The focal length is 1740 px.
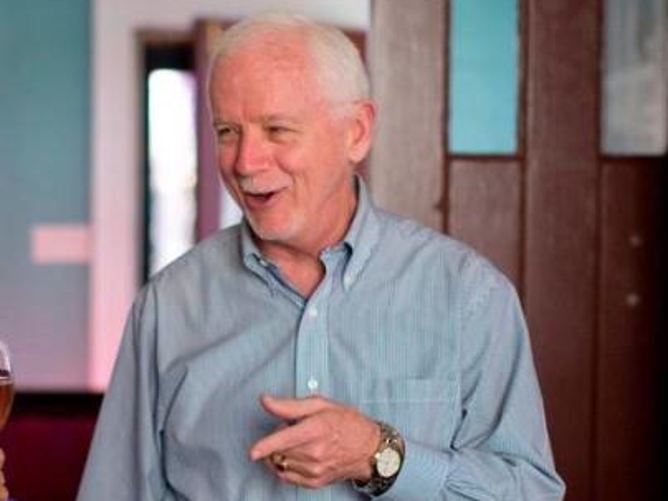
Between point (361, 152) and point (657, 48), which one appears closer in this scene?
point (361, 152)

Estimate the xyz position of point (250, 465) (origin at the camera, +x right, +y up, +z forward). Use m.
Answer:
(-0.10, -0.26, 2.07)

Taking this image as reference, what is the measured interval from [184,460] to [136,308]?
0.21m

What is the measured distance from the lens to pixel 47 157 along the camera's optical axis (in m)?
8.45

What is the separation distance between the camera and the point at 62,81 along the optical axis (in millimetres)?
8460

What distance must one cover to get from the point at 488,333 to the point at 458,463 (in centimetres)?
18

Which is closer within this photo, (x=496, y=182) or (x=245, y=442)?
(x=245, y=442)

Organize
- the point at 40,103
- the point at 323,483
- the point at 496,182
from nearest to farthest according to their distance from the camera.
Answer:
the point at 323,483
the point at 496,182
the point at 40,103

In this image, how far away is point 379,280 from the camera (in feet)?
6.95

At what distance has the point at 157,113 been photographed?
28.2ft

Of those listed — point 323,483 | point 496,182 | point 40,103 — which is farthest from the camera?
point 40,103

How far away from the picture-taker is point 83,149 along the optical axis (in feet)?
27.7

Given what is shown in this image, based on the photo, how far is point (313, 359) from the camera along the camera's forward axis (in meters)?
2.08

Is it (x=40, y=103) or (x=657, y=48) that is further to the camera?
(x=40, y=103)

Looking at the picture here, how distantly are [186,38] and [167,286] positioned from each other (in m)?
6.33

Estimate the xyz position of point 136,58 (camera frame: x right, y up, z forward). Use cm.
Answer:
(-95, 92, 841)

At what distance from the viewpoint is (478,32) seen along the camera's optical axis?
11.6 ft

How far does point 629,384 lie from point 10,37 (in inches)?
219

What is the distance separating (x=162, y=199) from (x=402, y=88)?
5194 millimetres

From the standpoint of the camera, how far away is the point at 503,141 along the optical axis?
3.52 metres

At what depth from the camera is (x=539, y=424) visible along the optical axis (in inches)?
83.3

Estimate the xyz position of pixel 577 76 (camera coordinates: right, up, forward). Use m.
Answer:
(0.48, 0.34, 3.52)

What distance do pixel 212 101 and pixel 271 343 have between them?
299 mm
